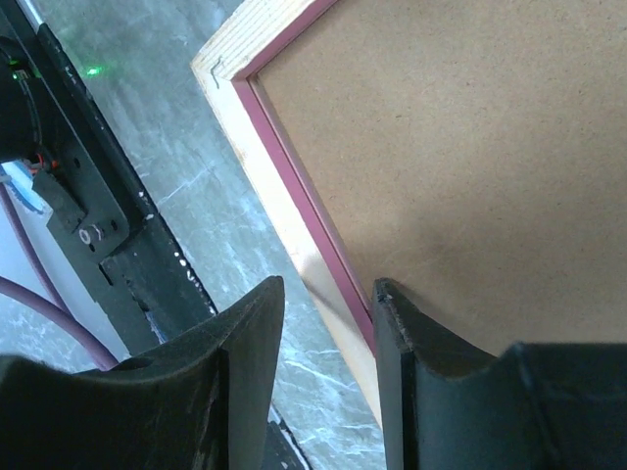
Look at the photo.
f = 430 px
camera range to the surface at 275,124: 5.9 in
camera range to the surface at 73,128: 9.3 in
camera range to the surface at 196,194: 8.4 in
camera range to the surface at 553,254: 4.4 in
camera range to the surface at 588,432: 1.1 in
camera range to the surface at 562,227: 4.3 in
